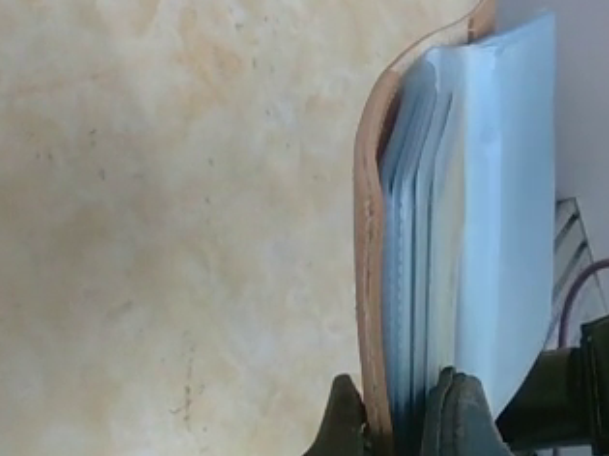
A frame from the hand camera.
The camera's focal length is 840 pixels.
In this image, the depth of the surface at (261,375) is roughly 36.2 cm.
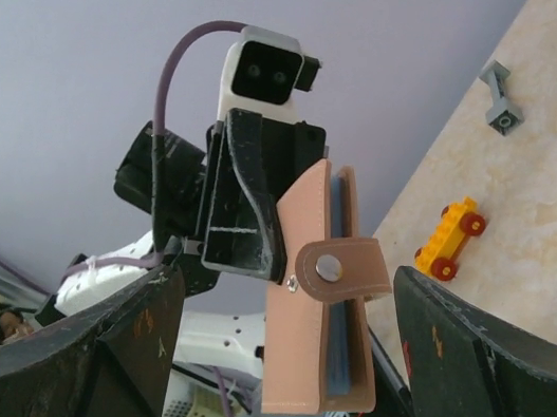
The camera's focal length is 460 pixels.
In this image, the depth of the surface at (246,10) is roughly 73.4 cm.
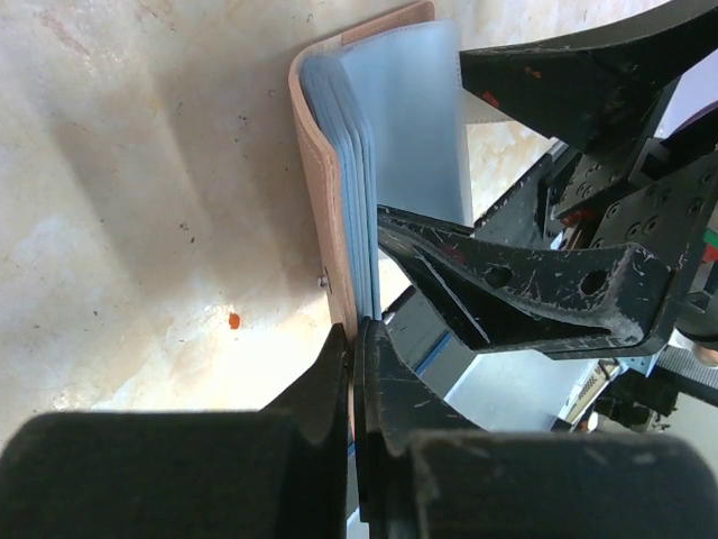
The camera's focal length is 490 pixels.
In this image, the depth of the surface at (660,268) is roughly 11.9 cm.
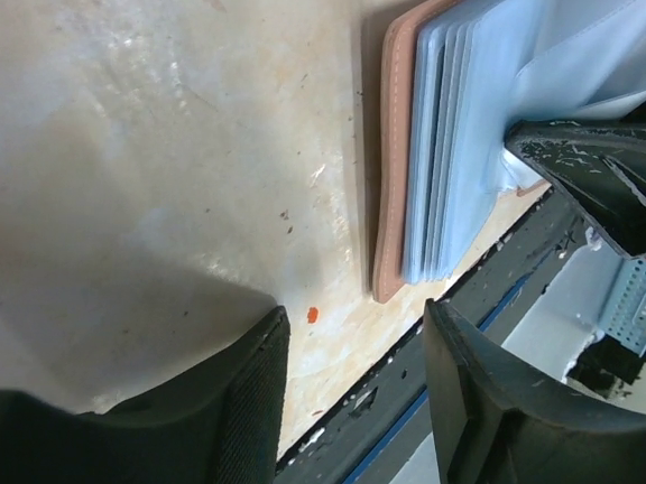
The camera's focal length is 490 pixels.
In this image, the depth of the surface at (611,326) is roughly 77.6 cm.
